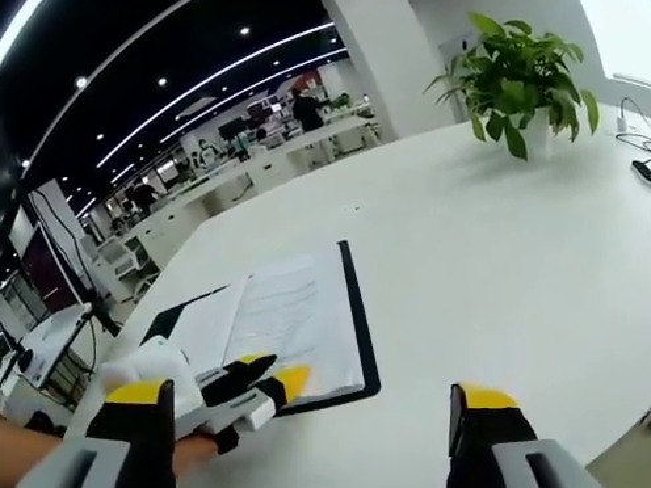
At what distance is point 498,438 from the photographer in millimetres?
78

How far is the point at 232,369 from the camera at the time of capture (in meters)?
0.264

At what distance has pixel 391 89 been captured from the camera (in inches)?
94.08

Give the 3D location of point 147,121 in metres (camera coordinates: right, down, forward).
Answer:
(-3.478, -2.570, 4.334)

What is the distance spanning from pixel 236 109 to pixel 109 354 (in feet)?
21.144

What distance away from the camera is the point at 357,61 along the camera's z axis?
2.487m

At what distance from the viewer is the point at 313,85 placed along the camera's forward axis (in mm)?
5856

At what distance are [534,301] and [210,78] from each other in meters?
5.584

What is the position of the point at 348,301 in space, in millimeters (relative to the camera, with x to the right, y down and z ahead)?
(30, 74, 353)

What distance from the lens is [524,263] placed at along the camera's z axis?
0.289m

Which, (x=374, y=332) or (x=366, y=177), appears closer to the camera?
(x=374, y=332)

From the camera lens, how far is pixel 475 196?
0.474 metres

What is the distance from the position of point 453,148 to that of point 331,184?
0.411 m

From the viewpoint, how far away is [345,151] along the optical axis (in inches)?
189.92

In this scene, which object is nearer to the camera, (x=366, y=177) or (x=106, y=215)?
(x=366, y=177)

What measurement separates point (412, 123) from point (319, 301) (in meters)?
2.697

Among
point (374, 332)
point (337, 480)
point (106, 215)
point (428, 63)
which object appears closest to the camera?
point (337, 480)

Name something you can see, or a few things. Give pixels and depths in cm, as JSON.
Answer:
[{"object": "folder", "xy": [295, 307], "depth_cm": 38.1}]
